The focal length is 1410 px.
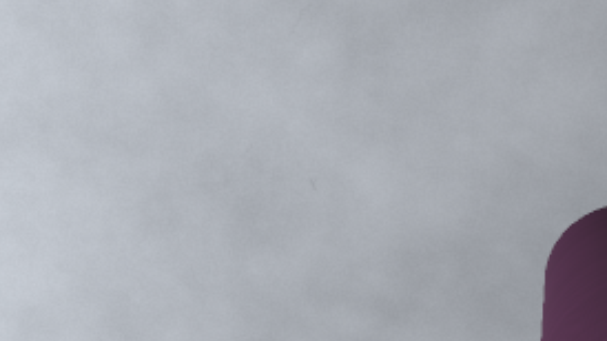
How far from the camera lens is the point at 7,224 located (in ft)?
1.576

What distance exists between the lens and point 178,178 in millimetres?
469

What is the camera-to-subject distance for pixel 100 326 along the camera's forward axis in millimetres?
493

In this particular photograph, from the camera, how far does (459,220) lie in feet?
1.536

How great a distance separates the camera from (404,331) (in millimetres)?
486

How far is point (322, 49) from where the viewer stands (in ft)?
1.470
